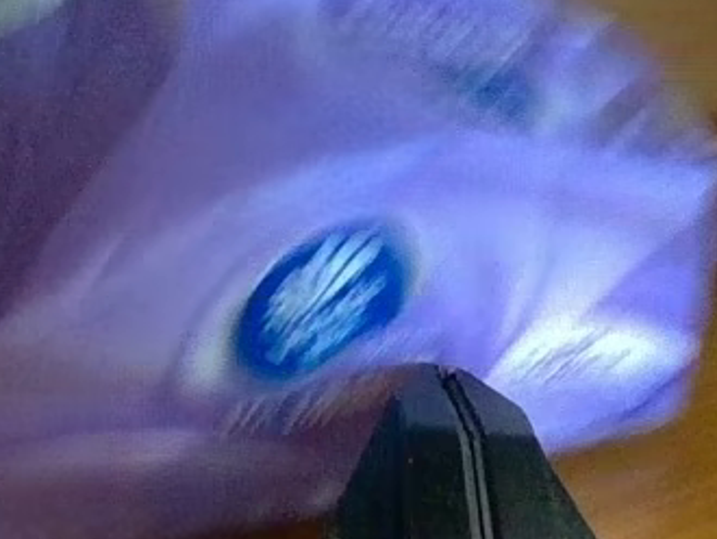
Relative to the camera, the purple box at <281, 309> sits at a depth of 10.2 centimetres.
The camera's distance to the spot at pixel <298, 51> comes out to 9.9 centimetres.
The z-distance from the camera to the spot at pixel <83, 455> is 10.1 centimetres.
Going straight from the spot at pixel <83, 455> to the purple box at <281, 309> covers 2.9 centimetres.
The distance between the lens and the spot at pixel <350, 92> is 10.0 centimetres.
